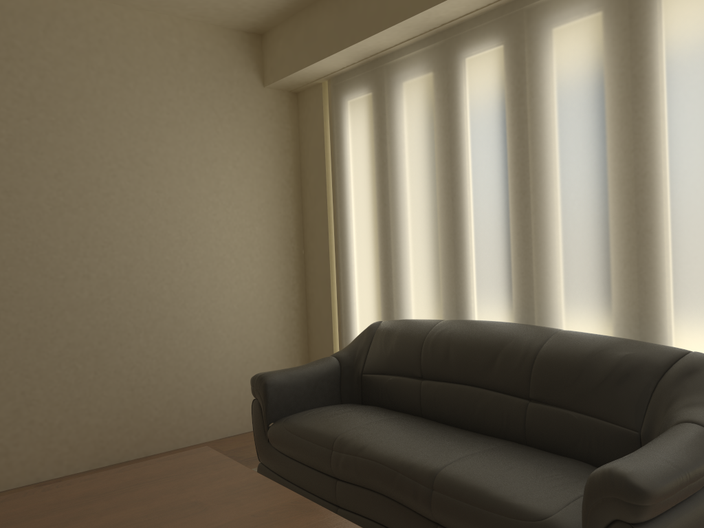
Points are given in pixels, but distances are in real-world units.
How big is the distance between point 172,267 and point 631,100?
300 cm

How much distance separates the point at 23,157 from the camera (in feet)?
12.0

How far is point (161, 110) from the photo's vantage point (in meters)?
4.18

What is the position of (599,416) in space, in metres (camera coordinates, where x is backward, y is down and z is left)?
(-2.44, 0.61, -0.99)

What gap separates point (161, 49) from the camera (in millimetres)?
4184

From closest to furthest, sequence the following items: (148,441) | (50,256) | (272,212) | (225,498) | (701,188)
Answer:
1. (225,498)
2. (701,188)
3. (50,256)
4. (148,441)
5. (272,212)

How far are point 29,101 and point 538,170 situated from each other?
2998 millimetres

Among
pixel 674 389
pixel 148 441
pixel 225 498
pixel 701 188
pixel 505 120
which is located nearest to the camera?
pixel 225 498

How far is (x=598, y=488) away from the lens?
1.80 metres

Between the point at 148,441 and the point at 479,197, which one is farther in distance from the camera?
the point at 148,441

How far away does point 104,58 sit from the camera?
3.95 m

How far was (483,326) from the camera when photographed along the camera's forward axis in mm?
3087

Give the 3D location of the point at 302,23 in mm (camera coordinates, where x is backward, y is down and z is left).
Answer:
(-4228, -1671, 346)

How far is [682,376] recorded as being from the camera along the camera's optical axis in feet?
7.54

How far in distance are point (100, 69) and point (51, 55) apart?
11.4 inches

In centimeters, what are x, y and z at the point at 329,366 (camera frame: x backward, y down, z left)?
(-366, 61, 13)

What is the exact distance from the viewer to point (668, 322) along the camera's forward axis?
8.64 feet

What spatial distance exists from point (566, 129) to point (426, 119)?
0.97m

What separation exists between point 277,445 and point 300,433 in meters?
0.24

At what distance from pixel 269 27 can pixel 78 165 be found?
1.72 metres

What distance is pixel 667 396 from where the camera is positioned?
2285 millimetres

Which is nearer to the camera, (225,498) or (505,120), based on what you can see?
(225,498)

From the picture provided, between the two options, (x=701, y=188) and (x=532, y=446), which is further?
(x=532, y=446)
